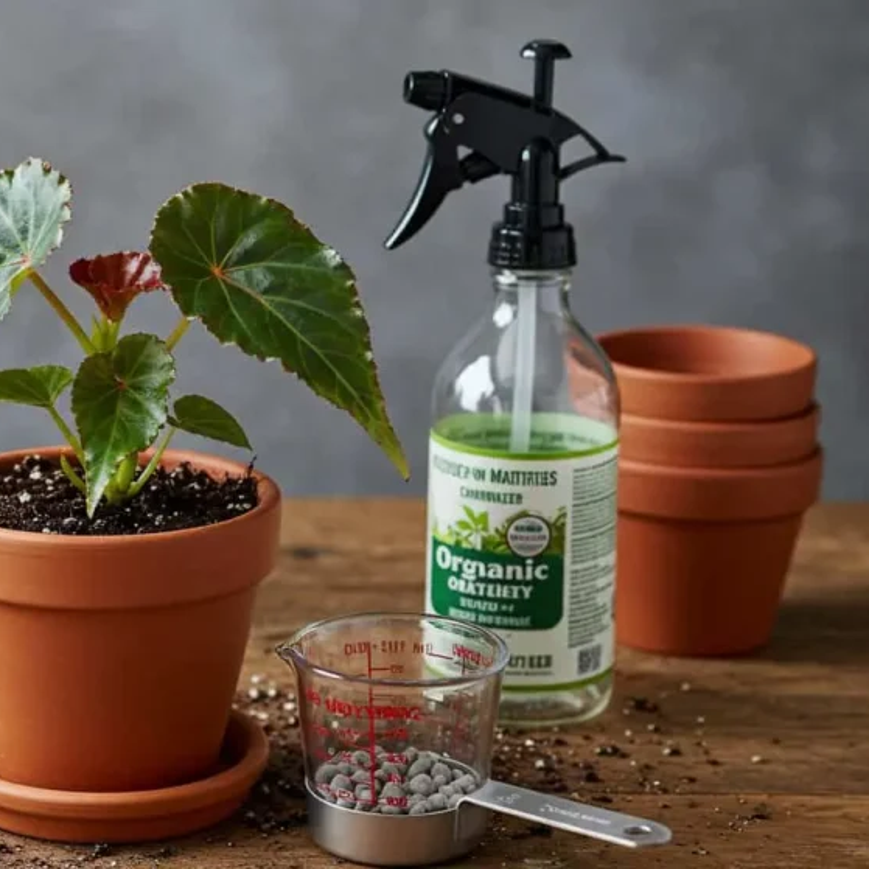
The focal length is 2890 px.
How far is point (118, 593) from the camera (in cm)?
109.0
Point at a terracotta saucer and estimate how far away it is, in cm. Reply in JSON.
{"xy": [100, 806], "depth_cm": 110.7}
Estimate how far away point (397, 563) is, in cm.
143.7
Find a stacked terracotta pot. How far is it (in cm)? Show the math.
Pixel: (711, 482)
Edges: (695, 655), (723, 330)
Size in the image = sqrt((723 - 695)^2 + (655 - 330)^2) = 326 px
Actual size ≈ 14.6 cm
Depth = focal length * actual size / size in the image = 2890 * 14.6 / 326 = 129.4 cm
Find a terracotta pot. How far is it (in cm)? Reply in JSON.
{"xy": [101, 638], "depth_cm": 110.0}
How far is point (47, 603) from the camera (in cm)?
109.4
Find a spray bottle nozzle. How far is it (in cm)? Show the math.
Pixel: (501, 151)
Edges: (467, 75), (546, 266)
Size in the image = sqrt((546 - 467)^2 + (266 - 75)^2) = 207 px
Actual size ≈ 8.6 cm
Depth = focal length * actual size / size in the image = 2890 * 8.6 / 207 = 120.1 cm
